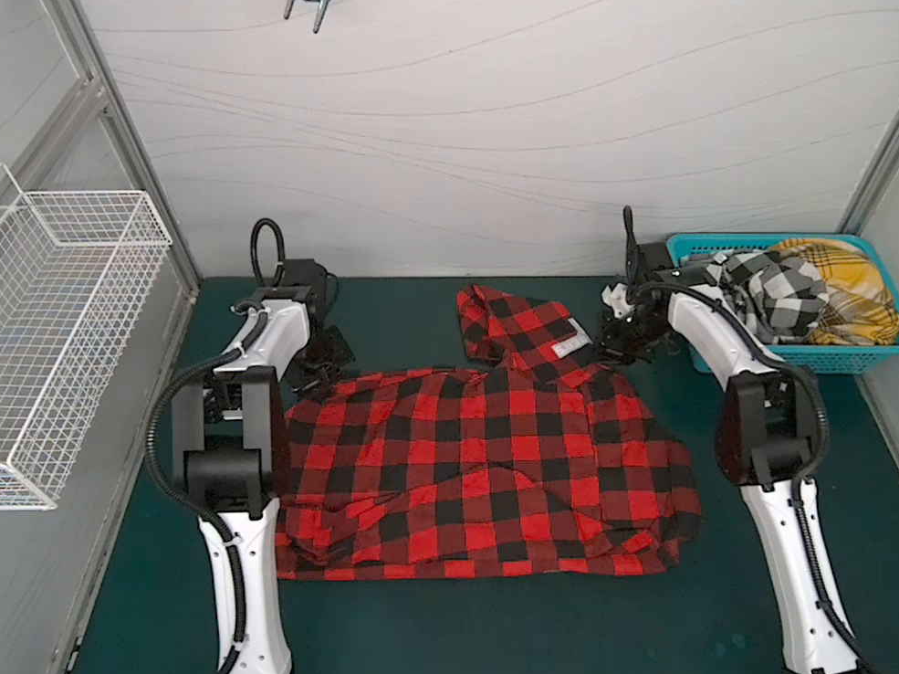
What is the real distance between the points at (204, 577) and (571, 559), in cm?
46.0
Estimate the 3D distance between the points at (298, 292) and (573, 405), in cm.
46.7
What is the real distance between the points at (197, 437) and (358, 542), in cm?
35.9
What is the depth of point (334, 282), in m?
0.958
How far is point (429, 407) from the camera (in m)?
1.061
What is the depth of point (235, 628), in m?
0.634
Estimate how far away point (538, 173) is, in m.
1.119
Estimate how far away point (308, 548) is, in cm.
89.3
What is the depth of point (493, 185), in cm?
112.7
